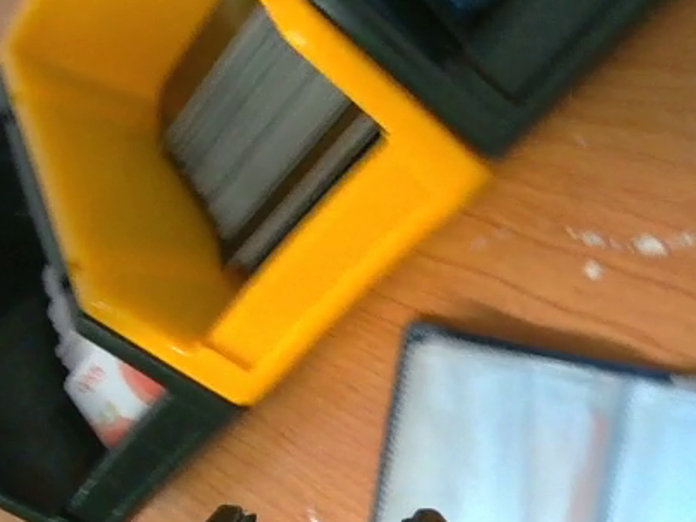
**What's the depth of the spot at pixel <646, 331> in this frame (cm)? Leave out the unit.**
18.5

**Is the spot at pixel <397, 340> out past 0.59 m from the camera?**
no

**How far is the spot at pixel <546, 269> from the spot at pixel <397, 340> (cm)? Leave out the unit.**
5.9

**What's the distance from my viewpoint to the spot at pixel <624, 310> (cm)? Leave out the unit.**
19.0

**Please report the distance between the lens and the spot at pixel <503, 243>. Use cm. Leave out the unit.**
21.6

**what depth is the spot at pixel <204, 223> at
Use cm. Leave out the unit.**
28.0

